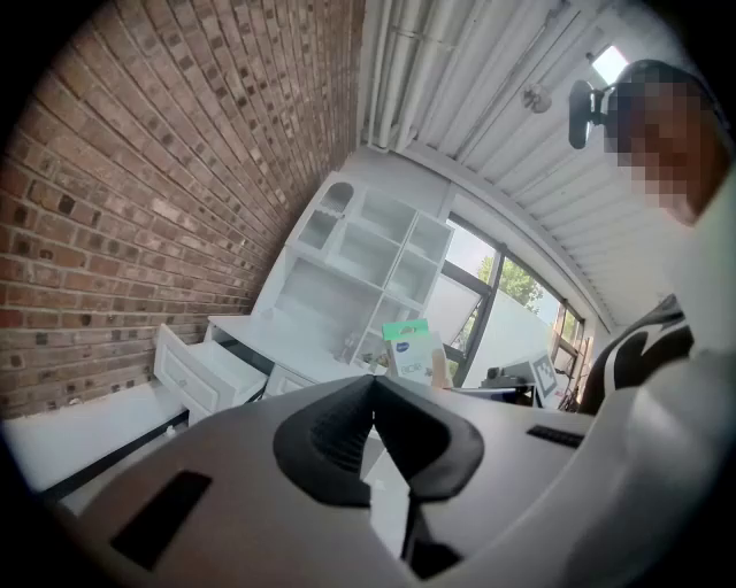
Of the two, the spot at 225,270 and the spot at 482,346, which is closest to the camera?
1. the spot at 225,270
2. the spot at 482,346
1
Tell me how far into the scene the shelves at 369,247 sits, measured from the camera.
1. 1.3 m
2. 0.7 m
1
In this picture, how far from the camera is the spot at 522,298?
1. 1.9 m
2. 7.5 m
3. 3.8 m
1
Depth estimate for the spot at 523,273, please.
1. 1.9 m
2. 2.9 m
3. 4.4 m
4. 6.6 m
1
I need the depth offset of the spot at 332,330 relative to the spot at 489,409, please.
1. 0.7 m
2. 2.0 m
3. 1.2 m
3
